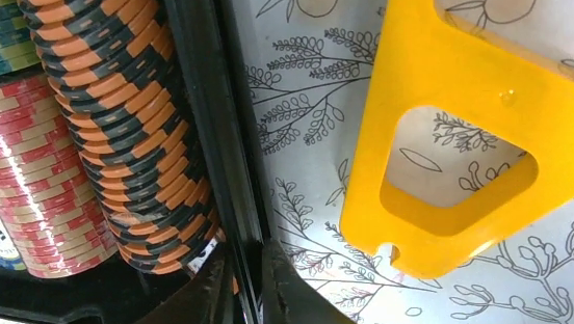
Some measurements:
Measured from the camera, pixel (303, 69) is 138 millimeters away.
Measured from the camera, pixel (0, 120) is 123 millimeters away.
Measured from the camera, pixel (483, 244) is 131 millimeters away.
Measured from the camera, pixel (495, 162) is 135 millimeters away.
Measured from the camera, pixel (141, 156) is 118 millimeters away.
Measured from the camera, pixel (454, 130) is 134 millimeters away.
